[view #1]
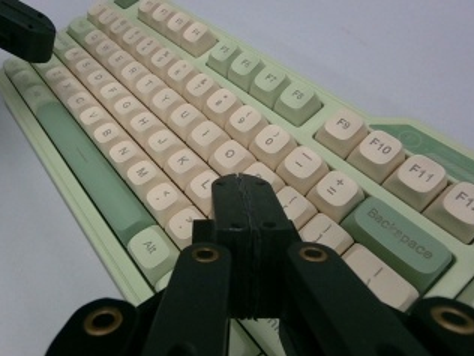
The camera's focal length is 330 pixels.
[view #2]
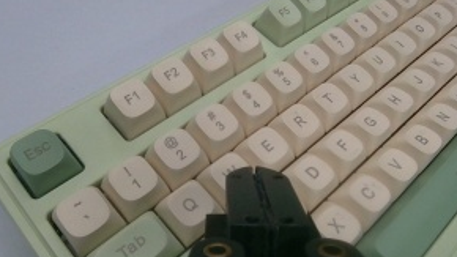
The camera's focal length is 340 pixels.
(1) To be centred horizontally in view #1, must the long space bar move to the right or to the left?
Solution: right
